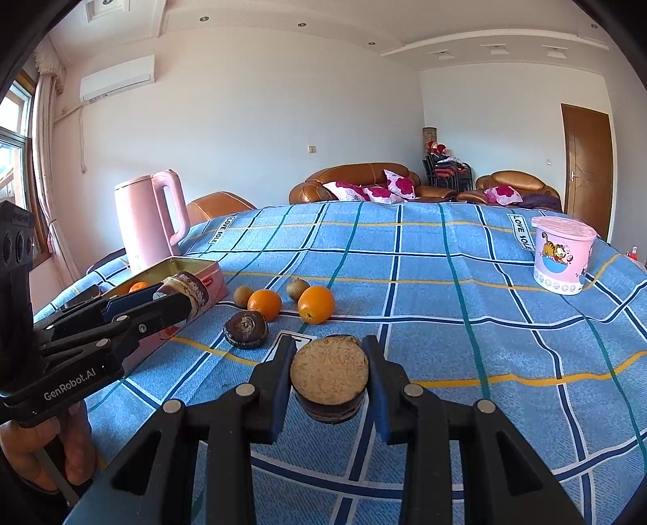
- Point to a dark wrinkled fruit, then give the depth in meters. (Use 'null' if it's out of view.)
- column 246, row 329, 0.21 m
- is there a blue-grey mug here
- No.
